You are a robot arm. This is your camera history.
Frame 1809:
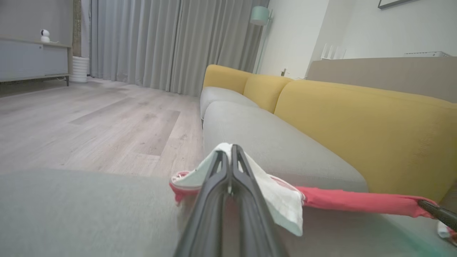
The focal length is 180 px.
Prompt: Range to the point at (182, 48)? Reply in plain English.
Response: It's about 3.21 metres away.

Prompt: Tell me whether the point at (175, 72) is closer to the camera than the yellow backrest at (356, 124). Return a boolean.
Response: false

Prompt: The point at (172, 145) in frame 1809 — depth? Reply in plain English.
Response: Estimated at 1.27 metres.

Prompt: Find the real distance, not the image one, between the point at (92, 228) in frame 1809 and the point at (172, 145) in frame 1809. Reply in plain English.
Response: About 1.11 metres apart.

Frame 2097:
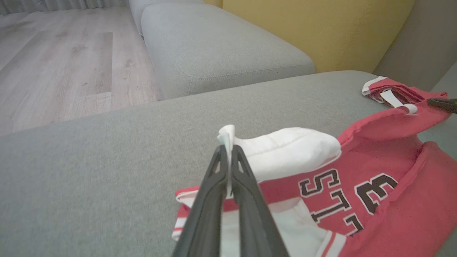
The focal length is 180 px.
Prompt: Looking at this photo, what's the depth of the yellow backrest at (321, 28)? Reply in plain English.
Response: The yellow backrest at (321, 28) sits about 0.67 metres away.

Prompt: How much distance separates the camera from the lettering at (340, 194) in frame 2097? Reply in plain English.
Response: Approximately 0.22 metres.

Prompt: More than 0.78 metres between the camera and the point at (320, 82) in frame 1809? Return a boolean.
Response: true

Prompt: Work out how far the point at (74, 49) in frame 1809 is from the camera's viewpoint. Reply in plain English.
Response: 2.36 metres, roughly.

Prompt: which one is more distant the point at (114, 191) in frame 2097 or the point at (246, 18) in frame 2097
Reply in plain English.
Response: Looks like the point at (246, 18) in frame 2097.

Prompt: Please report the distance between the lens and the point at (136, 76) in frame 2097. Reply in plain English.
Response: The camera is 1.13 metres from the point at (136, 76) in frame 2097.

